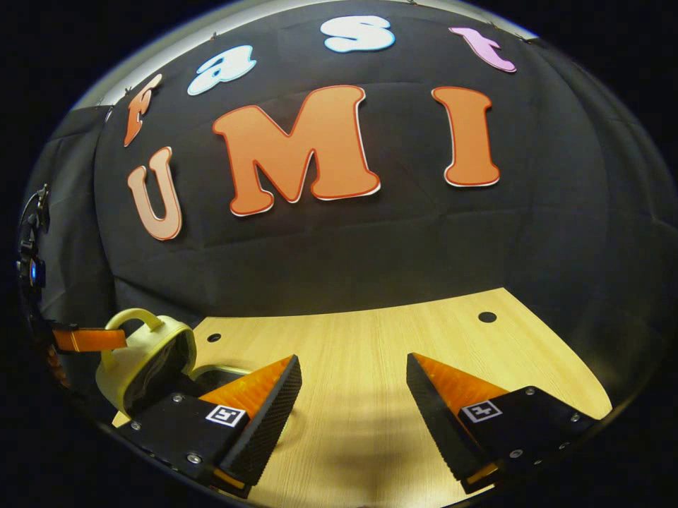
depth of the spot at pixel [290, 304] ... 65.3 cm
the spot at pixel [462, 274] / the spot at pixel [509, 269] distance ... 17.6 cm
the spot at pixel [450, 185] / the spot at pixel [517, 276] distance ... 42.5 cm
nearest pick (the spot at pixel [509, 269], the spot at pixel [404, 412]) ... The spot at pixel [404, 412]
camera distance difference the spot at pixel [517, 276] vs the spot at pixel [450, 185] ... 10.5 cm
sensor-to-spot at pixel [260, 253] distance ... 57.2 cm
3D dist the spot at pixel [404, 412] to the spot at pixel [290, 304] ... 46.2 cm
the spot at pixel [462, 274] depth from viewpoint ... 57.9 cm
